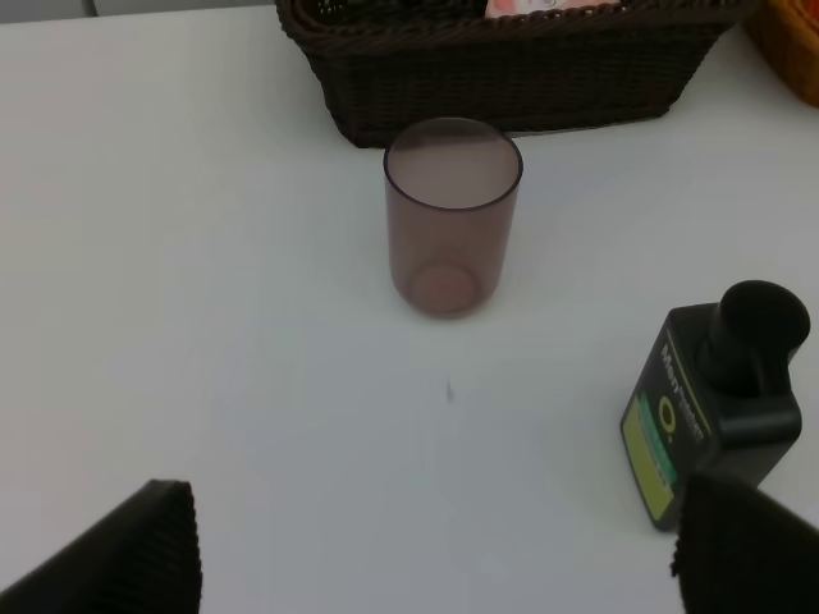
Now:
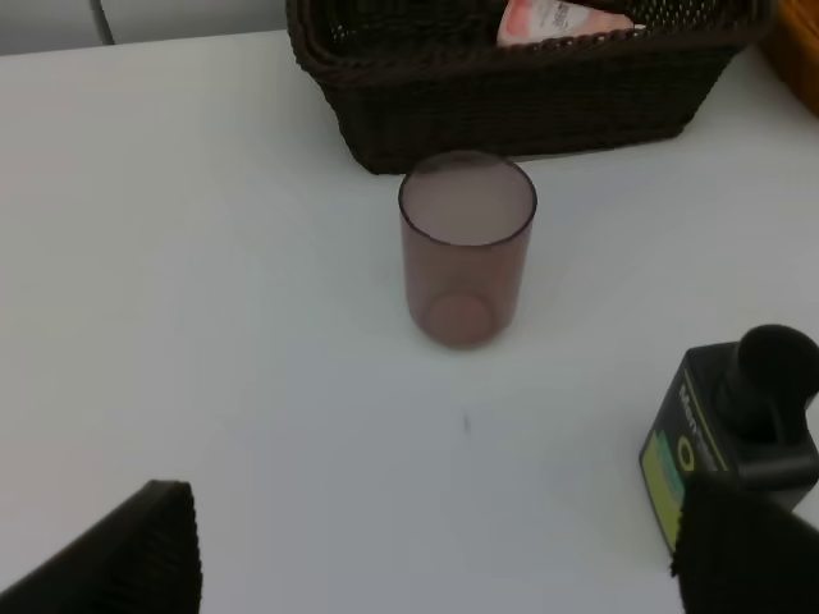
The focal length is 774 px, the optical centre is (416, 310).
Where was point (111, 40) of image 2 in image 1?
[95, 11]
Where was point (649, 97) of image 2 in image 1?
[635, 74]
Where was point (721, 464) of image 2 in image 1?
[702, 422]
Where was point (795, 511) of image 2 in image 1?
[775, 479]
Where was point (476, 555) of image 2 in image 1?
[457, 520]
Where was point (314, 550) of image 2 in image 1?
[294, 514]
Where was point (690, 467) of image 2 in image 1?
[671, 427]
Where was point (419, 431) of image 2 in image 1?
[401, 399]
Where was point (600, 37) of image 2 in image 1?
[588, 10]
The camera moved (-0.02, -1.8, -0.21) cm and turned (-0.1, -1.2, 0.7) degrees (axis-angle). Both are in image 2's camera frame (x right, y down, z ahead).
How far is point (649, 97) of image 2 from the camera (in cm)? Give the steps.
In image 1: (635, 74)
Lens distortion: small
Without the rotation = (635, 74) rotated by (0.1, 1.2, -0.7) degrees = (650, 68)
Shift in y = 68 - 97 = -29 px
Pixels from centre = 68 - 310 = -242 px
Depth = (focal length * move down - pixels from centre * move ahead) / shift = (774 * (-1.8) - (-242) * (-0.21)) / (-29) = (-1393.2 - 50.82) / (-29) = -1444.02 / (-29) = 49.8 cm
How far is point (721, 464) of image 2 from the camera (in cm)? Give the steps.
In image 1: (702, 422)
Lens distortion: small
Without the rotation = (702, 422) rotated by (0.1, 1.2, -0.7) degrees = (722, 418)
Shift in y = 418 - 464 = -46 px
Pixels from centre = 418 - 310 = 108 px
Depth = (focal length * move down - pixels from centre * move ahead) / shift = (774 * (-1.8) - 108 * (-0.21)) / (-46) = (-1393.2 - (-22.68)) / (-46) = -1370.52 / (-46) = 29.8 cm
